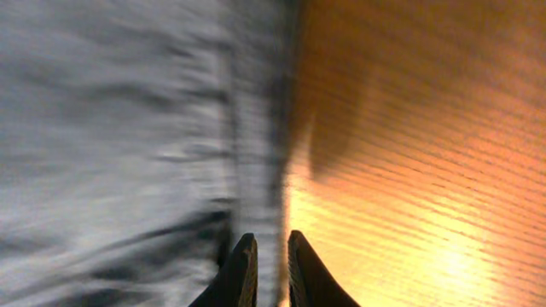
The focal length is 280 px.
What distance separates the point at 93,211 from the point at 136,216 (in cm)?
2.0

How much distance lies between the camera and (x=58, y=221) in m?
0.125

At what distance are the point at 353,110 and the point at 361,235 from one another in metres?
0.061

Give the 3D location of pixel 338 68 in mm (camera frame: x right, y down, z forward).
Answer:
(21, -26, 84)

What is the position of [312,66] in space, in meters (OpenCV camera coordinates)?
(0.013, -0.026, 0.084)

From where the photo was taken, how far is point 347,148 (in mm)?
99

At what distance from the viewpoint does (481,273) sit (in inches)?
5.19

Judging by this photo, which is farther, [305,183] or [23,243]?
[23,243]

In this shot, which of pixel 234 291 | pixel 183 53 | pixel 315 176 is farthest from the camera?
pixel 315 176

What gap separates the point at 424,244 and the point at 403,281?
28 mm

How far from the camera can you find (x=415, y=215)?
11.4 cm

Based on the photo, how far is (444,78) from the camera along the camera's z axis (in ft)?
0.277

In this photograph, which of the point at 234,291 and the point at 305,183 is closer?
the point at 234,291

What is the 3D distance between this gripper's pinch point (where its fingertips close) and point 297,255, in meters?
0.021

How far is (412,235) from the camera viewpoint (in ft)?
0.396

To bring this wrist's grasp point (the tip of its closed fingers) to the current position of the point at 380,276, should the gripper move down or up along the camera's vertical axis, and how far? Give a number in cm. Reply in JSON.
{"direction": "down", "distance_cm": 2.7}

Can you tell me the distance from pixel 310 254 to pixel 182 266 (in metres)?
0.082

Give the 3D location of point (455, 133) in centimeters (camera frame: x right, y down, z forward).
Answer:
(6.3, -0.6, 9.4)

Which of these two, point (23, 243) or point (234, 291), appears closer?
point (234, 291)

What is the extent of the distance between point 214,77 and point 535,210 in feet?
0.439

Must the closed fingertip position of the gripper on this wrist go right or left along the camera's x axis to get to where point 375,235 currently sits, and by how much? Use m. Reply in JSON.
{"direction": "right", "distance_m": 0.047}

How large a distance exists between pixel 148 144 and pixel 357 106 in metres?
0.075

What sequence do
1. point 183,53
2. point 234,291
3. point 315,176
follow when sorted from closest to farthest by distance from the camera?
1. point 234,291
2. point 183,53
3. point 315,176

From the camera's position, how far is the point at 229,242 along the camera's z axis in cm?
12.4

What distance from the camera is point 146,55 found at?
8.5 cm

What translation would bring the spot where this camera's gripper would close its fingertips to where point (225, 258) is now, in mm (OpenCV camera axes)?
(-21, 15, 36)

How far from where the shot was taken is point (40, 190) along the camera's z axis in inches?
4.53
